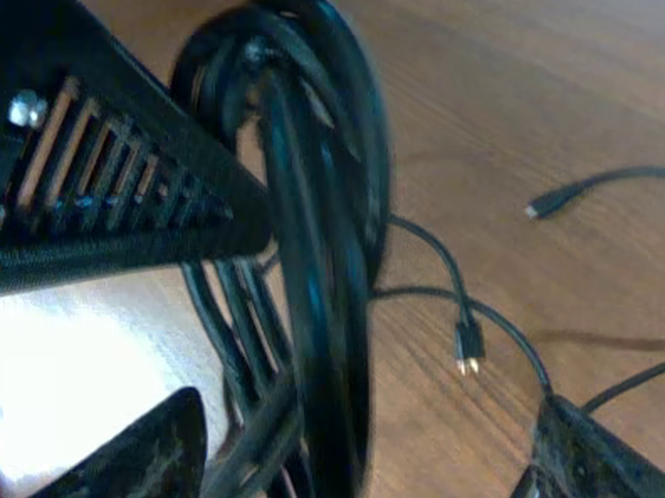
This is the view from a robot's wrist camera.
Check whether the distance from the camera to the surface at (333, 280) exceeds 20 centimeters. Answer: no
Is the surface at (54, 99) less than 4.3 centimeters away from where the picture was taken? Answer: no
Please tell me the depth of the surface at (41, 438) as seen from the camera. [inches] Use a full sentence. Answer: The surface at (41, 438) appears at a camera distance of 19.2 inches.
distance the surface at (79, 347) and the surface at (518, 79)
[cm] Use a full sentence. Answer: The real-world distance between the surface at (79, 347) and the surface at (518, 79) is approximately 46.7 centimeters.
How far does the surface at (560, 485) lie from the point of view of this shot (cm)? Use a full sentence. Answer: The surface at (560, 485) appears at a camera distance of 8.2 centimeters.
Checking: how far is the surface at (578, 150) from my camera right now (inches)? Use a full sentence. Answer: Seen from the camera, the surface at (578, 150) lies at a depth of 16.5 inches.
